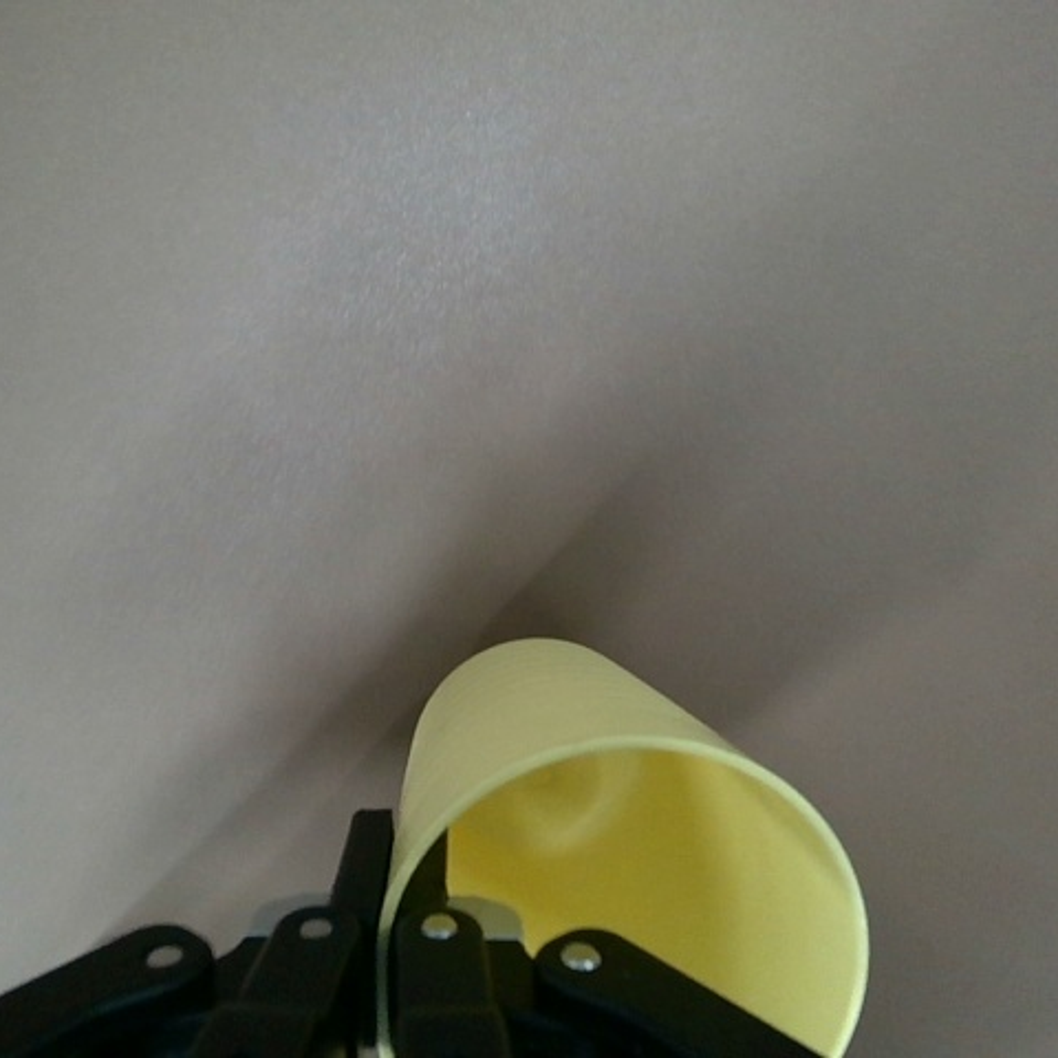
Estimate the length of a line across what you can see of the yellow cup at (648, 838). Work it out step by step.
Real span: about 7.7 cm
Edge pixels: (405, 785), (857, 884)
Span in pixels = sqrt((857 - 405)^2 + (884 - 785)^2) = 463 px
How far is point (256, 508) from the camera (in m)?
0.20
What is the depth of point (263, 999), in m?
0.10
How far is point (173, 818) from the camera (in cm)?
21.4
